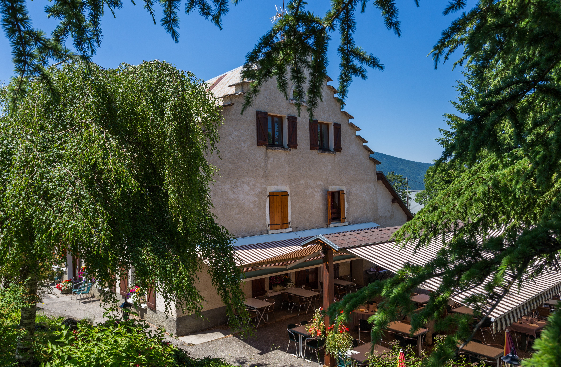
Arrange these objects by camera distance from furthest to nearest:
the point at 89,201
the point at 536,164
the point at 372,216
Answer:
the point at 372,216
the point at 89,201
the point at 536,164

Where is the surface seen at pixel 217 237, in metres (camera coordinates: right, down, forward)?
(-1.52, 1.32, 8.26)

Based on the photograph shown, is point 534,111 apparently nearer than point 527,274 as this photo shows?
No

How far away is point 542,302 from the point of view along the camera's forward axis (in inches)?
298

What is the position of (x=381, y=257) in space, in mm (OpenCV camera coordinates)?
(2481, 1832, 8406)

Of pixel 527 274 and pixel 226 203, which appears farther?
pixel 226 203

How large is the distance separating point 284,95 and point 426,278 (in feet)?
7.70

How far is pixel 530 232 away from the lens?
267 cm

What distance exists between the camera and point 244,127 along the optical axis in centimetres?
1334

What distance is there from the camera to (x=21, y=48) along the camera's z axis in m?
2.61

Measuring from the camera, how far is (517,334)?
10523 mm

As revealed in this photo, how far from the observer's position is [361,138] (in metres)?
17.2

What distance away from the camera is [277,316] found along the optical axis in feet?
42.9

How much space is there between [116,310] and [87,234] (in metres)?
2.42

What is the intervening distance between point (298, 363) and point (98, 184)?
6619 millimetres

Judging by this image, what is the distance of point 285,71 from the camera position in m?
3.73

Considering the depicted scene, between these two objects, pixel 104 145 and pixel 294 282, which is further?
pixel 294 282

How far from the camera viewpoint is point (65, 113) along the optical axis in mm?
6520

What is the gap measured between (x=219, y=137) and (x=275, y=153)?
16.3ft

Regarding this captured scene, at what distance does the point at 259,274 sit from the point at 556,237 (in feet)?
31.1

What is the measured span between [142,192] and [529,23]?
6.96 m

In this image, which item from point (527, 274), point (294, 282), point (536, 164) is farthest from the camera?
point (294, 282)

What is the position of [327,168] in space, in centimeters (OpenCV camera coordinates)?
(221, -72, 1591)
